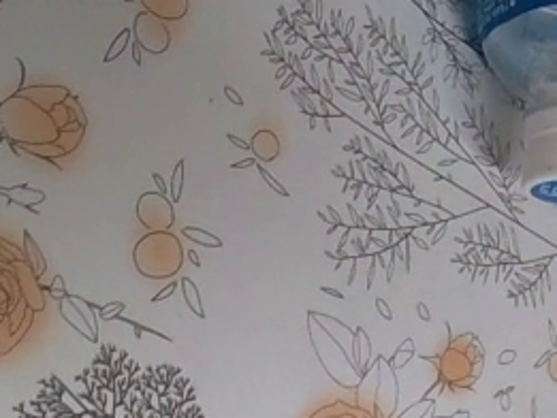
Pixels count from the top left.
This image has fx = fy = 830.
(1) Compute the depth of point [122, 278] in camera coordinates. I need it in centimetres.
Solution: approximately 18.7 centimetres
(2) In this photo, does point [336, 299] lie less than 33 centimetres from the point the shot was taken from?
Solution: yes
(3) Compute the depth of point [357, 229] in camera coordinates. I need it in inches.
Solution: approximately 9.1 inches
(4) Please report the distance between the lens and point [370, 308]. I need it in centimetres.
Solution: approximately 22.9 centimetres
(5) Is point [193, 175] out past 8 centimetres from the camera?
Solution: yes
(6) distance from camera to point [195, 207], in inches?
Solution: approximately 7.9 inches
